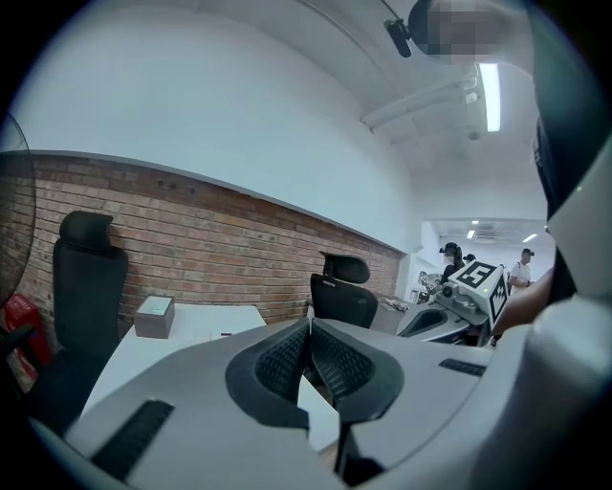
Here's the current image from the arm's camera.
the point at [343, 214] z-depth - 1189 millimeters.
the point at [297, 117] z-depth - 869 millimeters.
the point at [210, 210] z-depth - 727 millimeters.
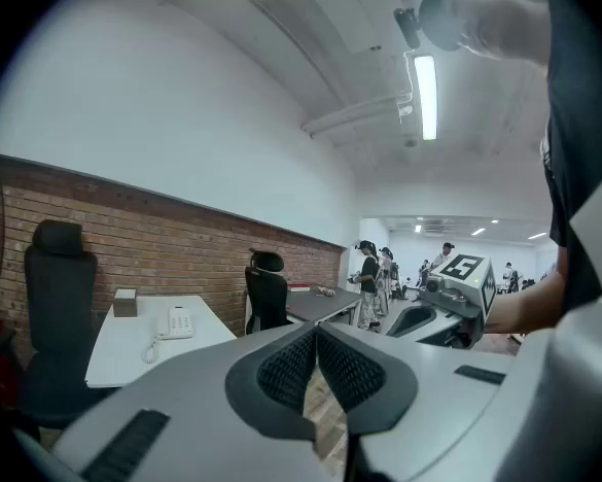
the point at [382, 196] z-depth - 2764 millimeters.
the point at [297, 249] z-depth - 2065 millimeters.
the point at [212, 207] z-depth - 1081 millimeters.
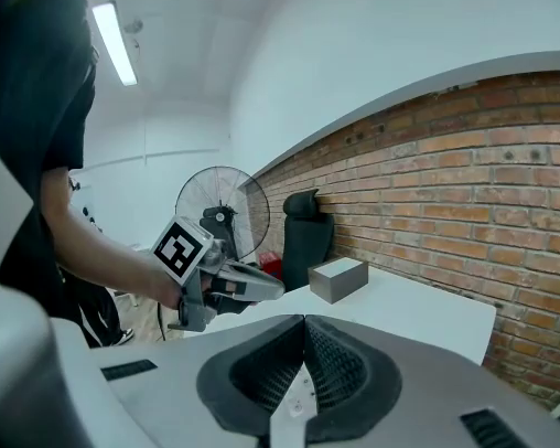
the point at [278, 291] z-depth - 230 millimeters.
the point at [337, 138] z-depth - 819 millimeters.
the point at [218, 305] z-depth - 255 millimeters.
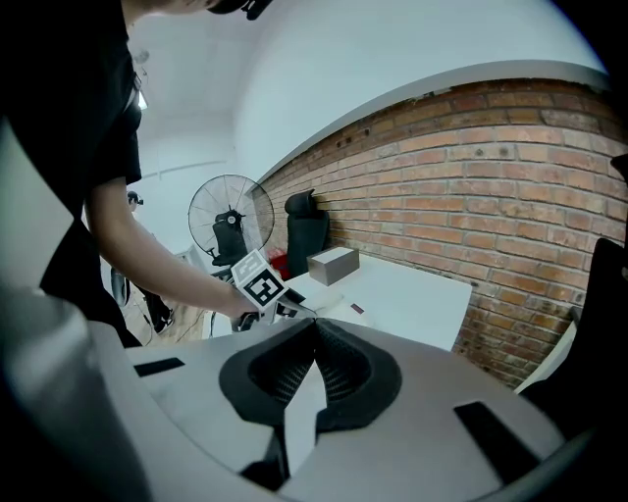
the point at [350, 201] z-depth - 804 millimeters.
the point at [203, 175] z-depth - 2163 millimeters.
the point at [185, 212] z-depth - 2119 millimeters.
